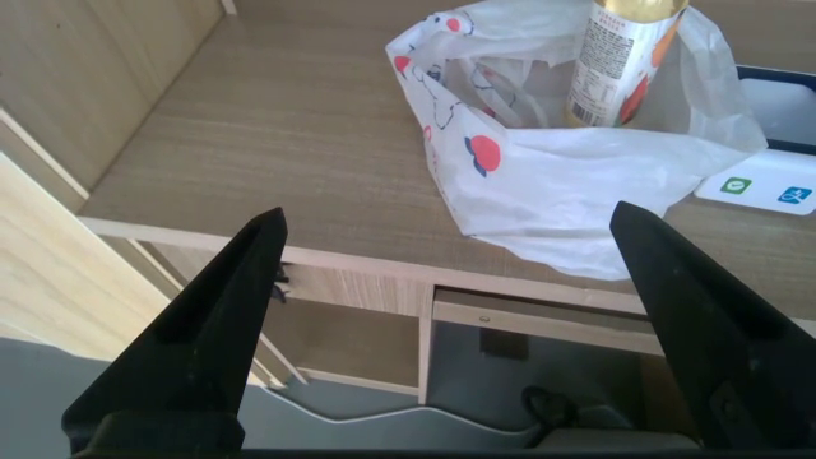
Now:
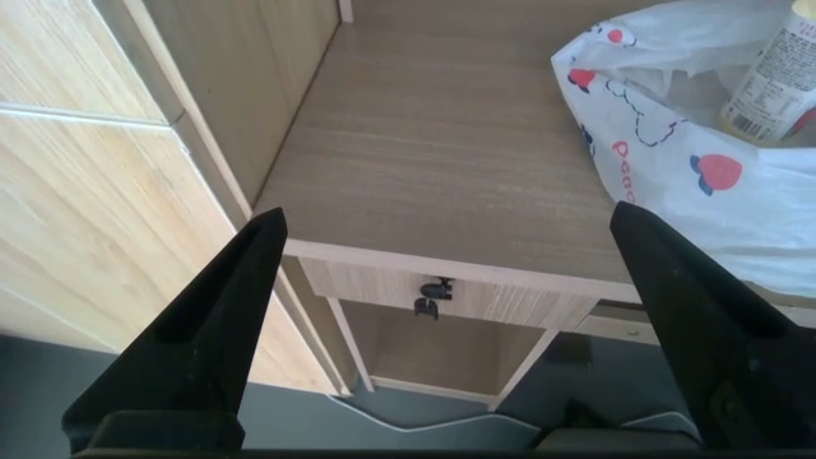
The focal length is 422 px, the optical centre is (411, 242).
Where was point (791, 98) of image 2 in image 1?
[606, 86]
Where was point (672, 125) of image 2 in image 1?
[451, 108]
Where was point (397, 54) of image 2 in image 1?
[272, 46]
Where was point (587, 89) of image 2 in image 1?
[405, 76]
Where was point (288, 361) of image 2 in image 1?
hidden
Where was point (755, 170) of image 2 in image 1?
[508, 150]
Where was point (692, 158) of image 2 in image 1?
[466, 140]
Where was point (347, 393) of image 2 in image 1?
[279, 384]
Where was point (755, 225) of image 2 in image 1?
[526, 205]
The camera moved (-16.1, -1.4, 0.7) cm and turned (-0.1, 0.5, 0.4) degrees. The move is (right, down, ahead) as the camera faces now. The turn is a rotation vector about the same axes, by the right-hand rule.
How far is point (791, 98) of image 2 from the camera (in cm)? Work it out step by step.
Same point in image 1: (606, 86)
Lens distortion: small
Corrected for the turn = (606, 86) rotated by (0.1, -0.5, -0.4) degrees = (601, 84)
Disparity in x = 601 − 791 = -190 px
Pixels from centre = 601 − 411 = 190 px
Depth = (focal length × move right − pixels from centre × move ahead) / disparity = (422 × (-16.1) − 190 × 0.7) / (-190) = (-6794.2 − 133) / (-190) = -6927.2 / (-190) = 36.5 cm
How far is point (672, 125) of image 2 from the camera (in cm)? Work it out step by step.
Same point in image 1: (451, 108)
Lens distortion: small
Corrected for the turn = (451, 108) rotated by (0.1, -0.5, -0.4) degrees = (446, 107)
Disparity in x = 446 − 672 = -226 px
Pixels from centre = 446 − 411 = 35 px
Depth = (focal length × move right − pixels from centre × move ahead) / disparity = (422 × (-16.1) − 35 × 0.7) / (-226) = (-6794.2 − 24.5) / (-226) = -6818.7 / (-226) = 30.2 cm
